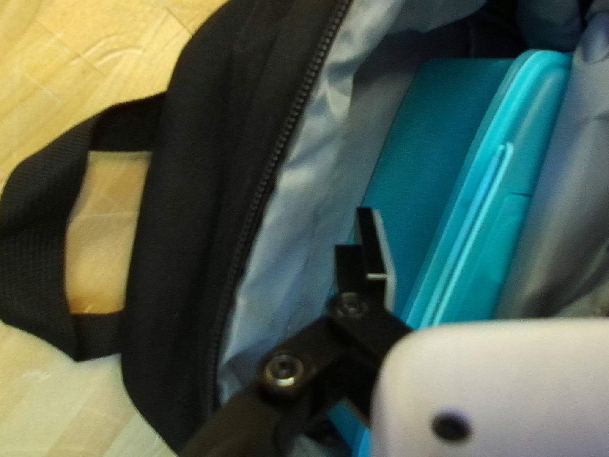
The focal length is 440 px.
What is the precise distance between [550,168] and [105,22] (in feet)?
0.657

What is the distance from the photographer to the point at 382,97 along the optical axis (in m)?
0.235

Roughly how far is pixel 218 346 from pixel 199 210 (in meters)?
0.067

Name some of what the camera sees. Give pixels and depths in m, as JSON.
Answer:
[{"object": "lunch box", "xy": [449, 169], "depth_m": 0.207}]

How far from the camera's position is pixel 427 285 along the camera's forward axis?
0.653ft

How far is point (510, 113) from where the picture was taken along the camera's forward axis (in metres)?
0.188

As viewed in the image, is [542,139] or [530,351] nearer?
[530,351]

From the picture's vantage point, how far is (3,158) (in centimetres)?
17.1

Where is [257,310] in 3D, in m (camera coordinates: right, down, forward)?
(-0.016, 0.028, 0.152)

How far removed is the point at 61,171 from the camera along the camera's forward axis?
0.166m

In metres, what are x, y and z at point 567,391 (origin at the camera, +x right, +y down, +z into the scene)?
(0.043, 0.027, 0.071)

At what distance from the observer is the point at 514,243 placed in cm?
20.9

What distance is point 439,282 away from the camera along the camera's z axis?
19.6 centimetres

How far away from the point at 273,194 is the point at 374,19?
62 millimetres

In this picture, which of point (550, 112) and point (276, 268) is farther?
point (550, 112)

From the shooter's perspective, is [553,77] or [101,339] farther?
[101,339]

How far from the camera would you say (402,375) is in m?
0.081

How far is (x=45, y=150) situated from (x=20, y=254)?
4.5cm
